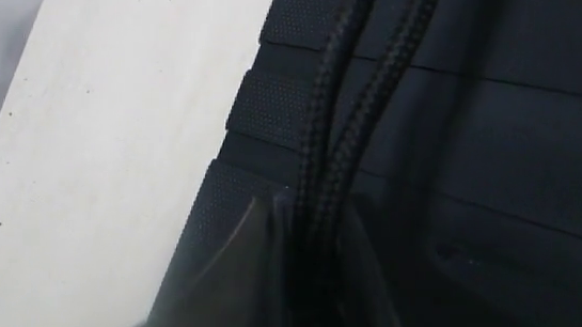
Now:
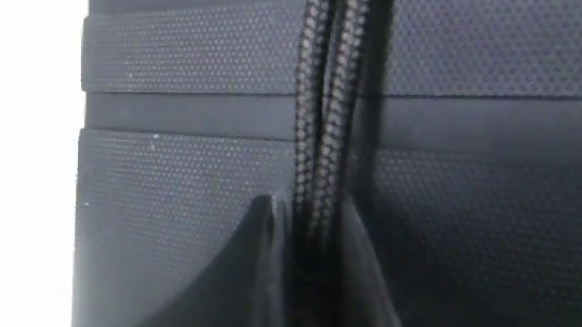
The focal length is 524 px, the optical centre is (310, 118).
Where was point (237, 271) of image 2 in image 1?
on the gripper
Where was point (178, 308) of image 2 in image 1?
on the gripper
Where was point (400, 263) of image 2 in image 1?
on the gripper
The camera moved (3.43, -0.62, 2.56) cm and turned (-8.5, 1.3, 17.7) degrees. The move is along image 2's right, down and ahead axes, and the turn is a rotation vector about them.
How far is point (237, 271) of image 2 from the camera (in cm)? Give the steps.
Match in image 1: it moves with the camera, so can't triangulate
Estimated depth ≈ 8.3 cm
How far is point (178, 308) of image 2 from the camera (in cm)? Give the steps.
Match in image 1: it moves with the camera, so can't triangulate
Estimated depth ≈ 7.2 cm
